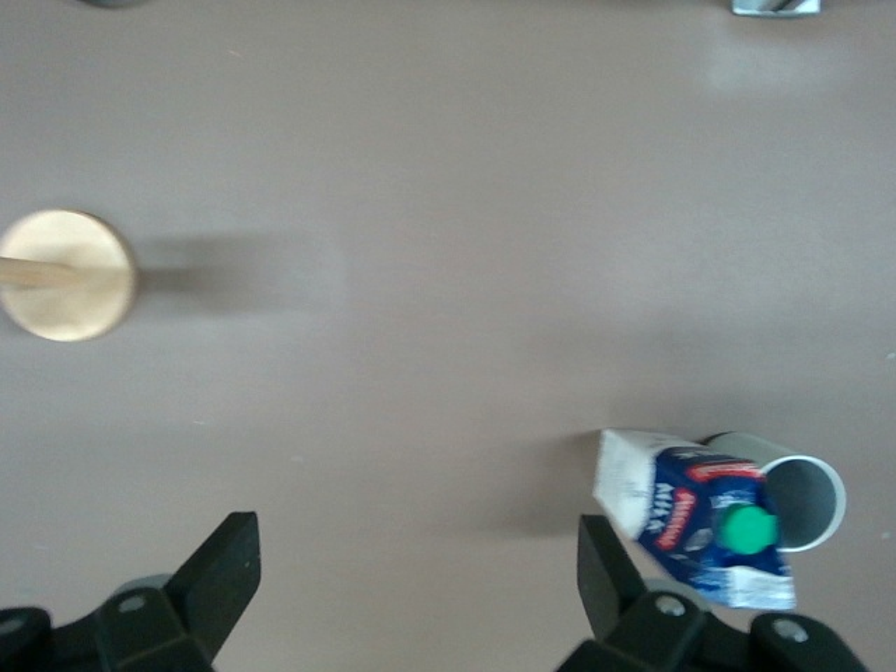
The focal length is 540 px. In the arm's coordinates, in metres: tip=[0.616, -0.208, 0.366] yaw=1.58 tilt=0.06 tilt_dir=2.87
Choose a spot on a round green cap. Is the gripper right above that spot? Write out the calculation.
Round green cap: pixel (748, 531)
Where the gripper would land: (436, 394)
Offset right in the image ≈ 0.202 m
Offset up in the image ≈ -0.069 m
Image right, in the arm's axes = (cos(yaw), sin(yaw)) = (cos(1.58), sin(1.58)) = (-0.009, 1.000)
Image up, in the arm's axes = (-sin(yaw), cos(yaw)) = (-1.000, -0.009)
Move = offset right * image right + offset up * image up = 0.202 * (-0.009, 1.000) + (-0.069) * (-1.000, -0.009) = (0.067, 0.203) m
Goal = tip + move = (0.616, -0.208) + (0.067, 0.203) = (0.683, -0.005) m
Distance to move = sqrt(0.067^2 + 0.203^2) = 0.214 m
Lined up (within 0.02 m)? 0.214 >= 0.02, so no
